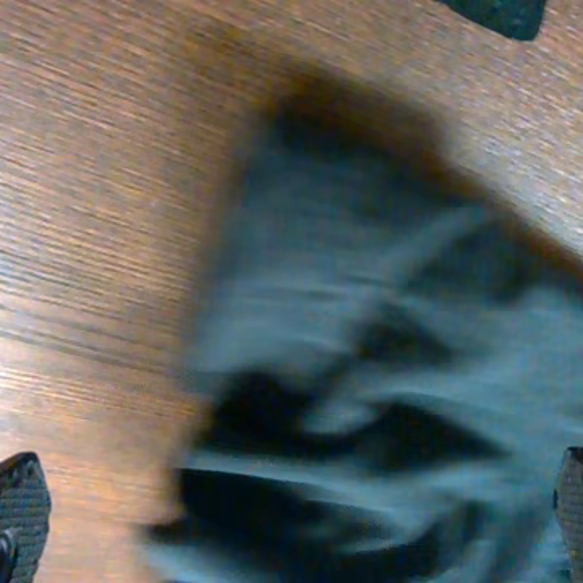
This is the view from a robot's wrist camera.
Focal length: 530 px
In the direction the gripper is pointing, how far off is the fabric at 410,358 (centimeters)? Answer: Something like 9 centimeters.
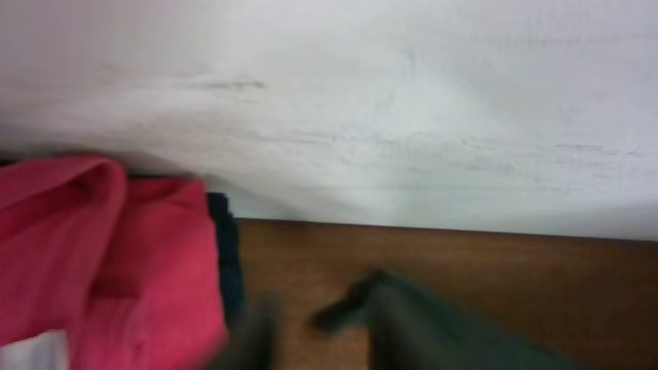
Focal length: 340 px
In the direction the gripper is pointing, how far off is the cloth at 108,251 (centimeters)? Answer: Something like 6 centimeters.
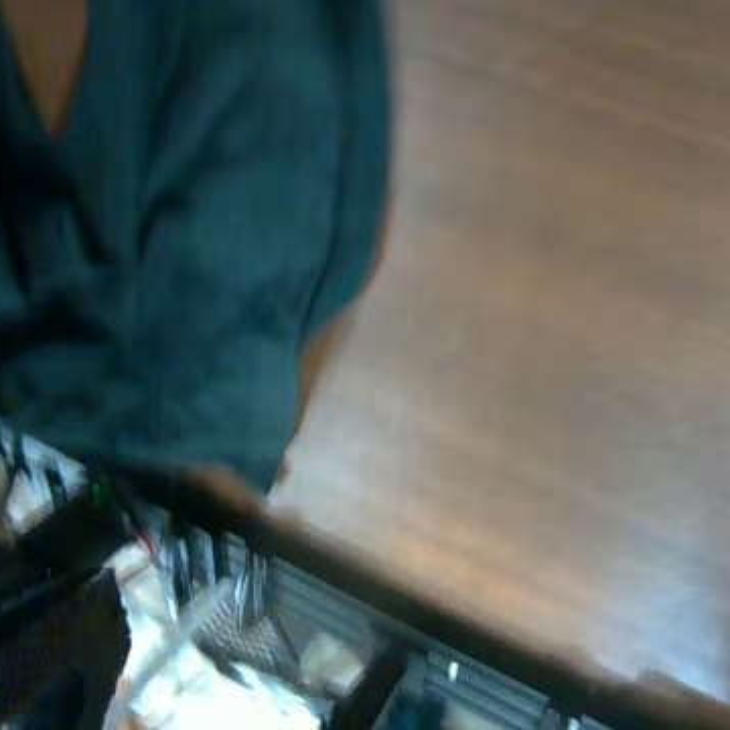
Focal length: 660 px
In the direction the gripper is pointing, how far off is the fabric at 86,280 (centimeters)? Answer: Something like 31 centimeters.
